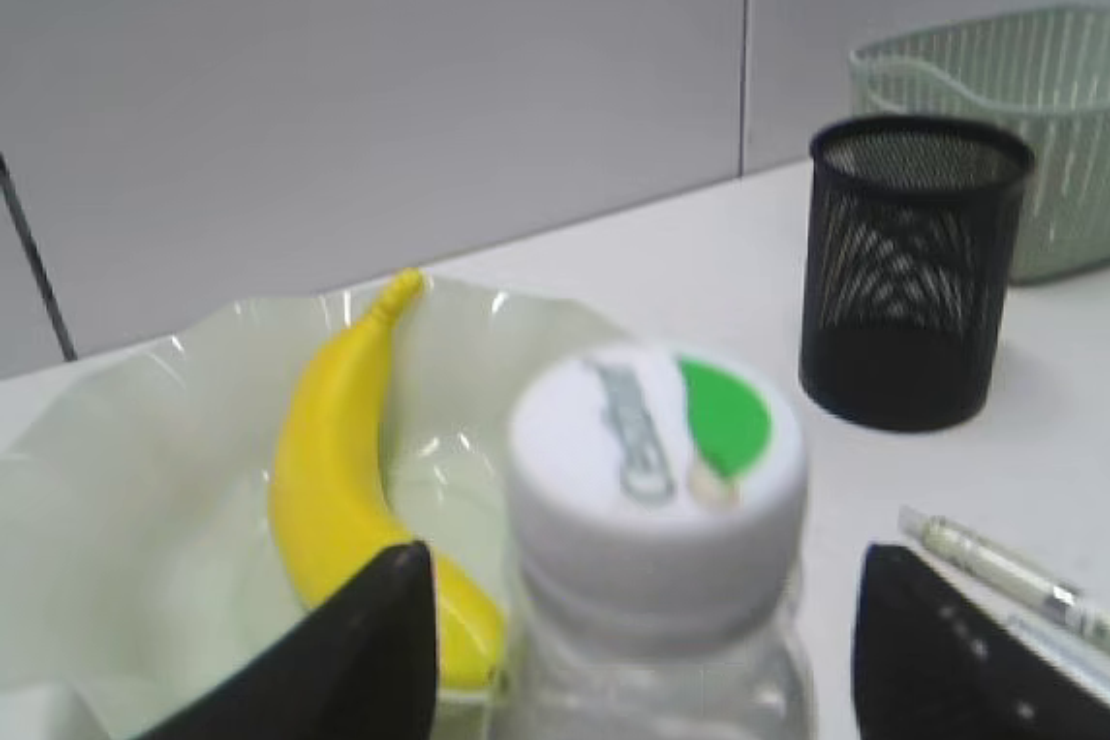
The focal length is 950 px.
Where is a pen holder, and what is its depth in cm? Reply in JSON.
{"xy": [915, 212], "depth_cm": 33.0}
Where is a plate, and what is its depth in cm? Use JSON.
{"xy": [144, 584], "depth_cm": 29.5}
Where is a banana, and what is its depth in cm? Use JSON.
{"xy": [330, 512], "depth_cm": 27.8}
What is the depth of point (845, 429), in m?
0.38
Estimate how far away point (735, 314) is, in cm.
45.7
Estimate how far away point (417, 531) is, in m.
0.33
